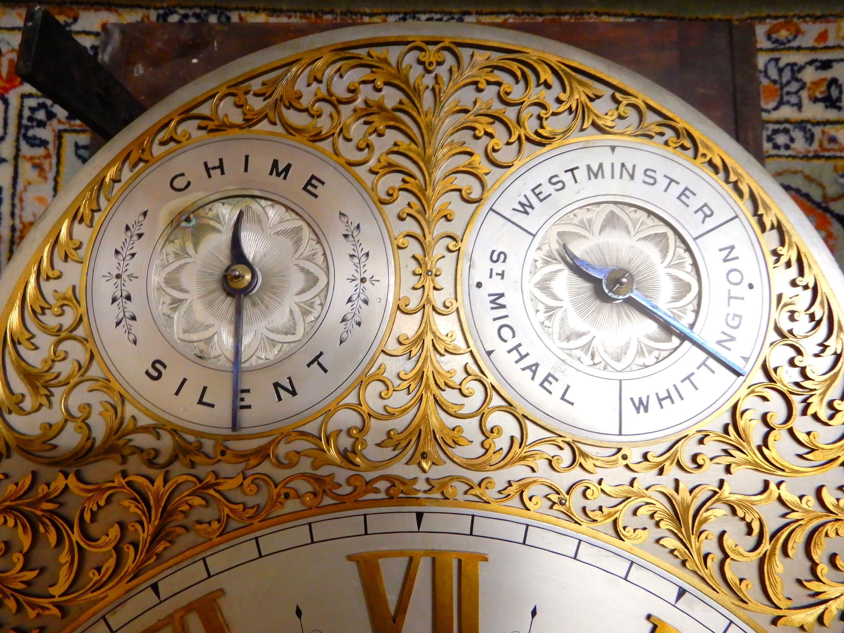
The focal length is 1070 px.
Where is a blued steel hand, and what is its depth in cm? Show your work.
Location: (240, 289)
Opposite edges: (235, 429), (241, 211)
Size in the image = sqrt((241 - 235)^2 + (429 - 211)^2) = 218 px
True size: about 5.4 cm
Depth = focal length * true size / size in the image = 1070 * 5.4 / 218 = 26.5 cm
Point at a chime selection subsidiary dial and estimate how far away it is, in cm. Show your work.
Location: (616, 291)
Opposite edges: (492, 192), (738, 387)
Size in the image = sqrt((738 - 492)^2 + (387 - 192)^2) = 314 px
True size: about 7.8 cm
Depth = focal length * true size / size in the image = 1070 * 7.8 / 314 = 26.6 cm
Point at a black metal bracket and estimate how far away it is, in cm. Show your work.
Location: (72, 76)
Opposite edges: (23, 29), (124, 127)
Size in the image = sqrt((124 - 23)^2 + (127 - 29)^2) = 141 px
True size: about 3.5 cm
Depth = focal length * true size / size in the image = 1070 * 3.5 / 141 = 26.6 cm
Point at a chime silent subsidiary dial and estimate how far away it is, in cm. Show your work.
Location: (283, 298)
Opposite edges: (98, 353), (379, 212)
Size in the image = sqrt((379 - 98)^2 + (353 - 212)^2) = 314 px
True size: about 7.9 cm
Depth = focal length * true size / size in the image = 1070 * 7.9 / 314 = 26.9 cm
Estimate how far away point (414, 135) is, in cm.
27.3
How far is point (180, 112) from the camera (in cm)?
27.6
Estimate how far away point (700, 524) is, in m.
0.25
